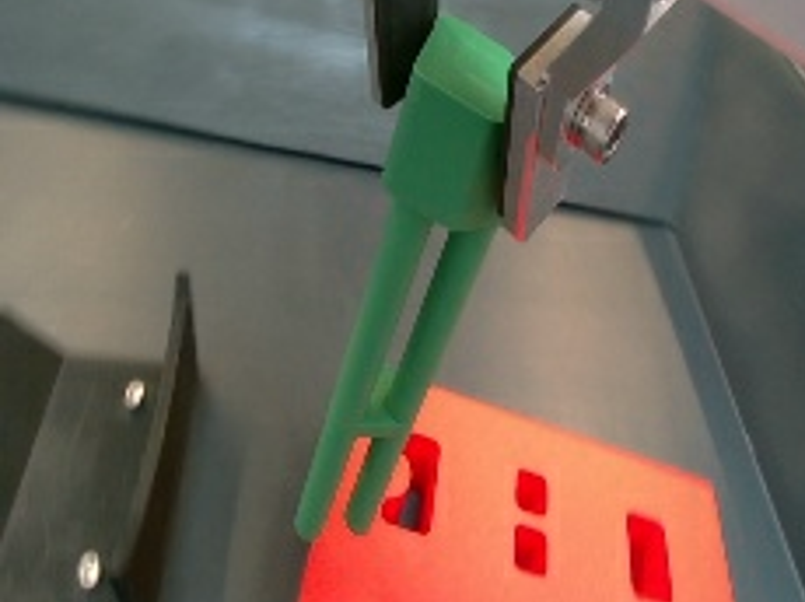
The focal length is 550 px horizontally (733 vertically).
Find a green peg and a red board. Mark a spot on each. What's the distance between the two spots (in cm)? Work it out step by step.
Green peg: pixel (442, 169), depth: about 13.1 cm
Red board: pixel (512, 554), depth: about 28.5 cm
Offset across the image: about 14.1 cm
Depth offset = 28.5 - 13.1 = 15.4 cm
Total distance = sqrt(offset across the image^2 + depth offset^2) = sqrt(14.1^2 + 15.4^2) = 20.9 cm
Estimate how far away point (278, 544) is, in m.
0.31
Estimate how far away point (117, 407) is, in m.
0.32
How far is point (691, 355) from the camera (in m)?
0.46
